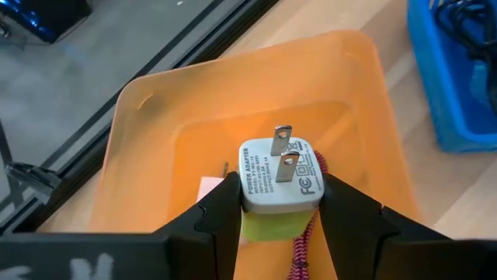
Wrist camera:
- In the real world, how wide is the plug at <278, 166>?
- 0.030 m
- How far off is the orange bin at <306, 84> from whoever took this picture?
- 0.196 m
